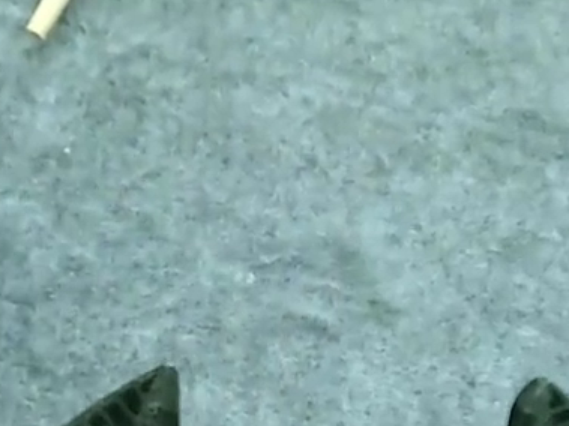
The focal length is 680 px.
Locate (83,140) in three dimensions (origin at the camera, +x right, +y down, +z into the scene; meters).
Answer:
(-0.050, -0.018, 0.166)

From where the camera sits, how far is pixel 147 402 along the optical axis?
11.2 cm

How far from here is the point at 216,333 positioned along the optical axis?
162mm

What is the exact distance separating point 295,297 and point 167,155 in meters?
0.048

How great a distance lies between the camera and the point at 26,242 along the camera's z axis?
0.159 meters

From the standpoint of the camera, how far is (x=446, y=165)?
7.14 inches

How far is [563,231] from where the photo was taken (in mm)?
184

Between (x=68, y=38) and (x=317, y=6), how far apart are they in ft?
0.213

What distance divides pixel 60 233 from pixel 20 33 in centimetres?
5.2

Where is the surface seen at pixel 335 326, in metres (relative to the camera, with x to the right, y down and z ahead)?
(0.013, 0.028, 0.168)

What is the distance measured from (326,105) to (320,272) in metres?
0.043

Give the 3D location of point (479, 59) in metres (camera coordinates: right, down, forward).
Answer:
(0.051, -0.040, 0.189)

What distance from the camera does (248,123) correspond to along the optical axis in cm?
17.5

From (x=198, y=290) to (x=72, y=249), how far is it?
3.2 centimetres

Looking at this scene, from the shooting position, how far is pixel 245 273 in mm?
166

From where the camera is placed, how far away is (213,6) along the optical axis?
179 millimetres

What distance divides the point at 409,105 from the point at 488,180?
0.028 m

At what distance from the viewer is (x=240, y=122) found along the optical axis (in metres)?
0.174
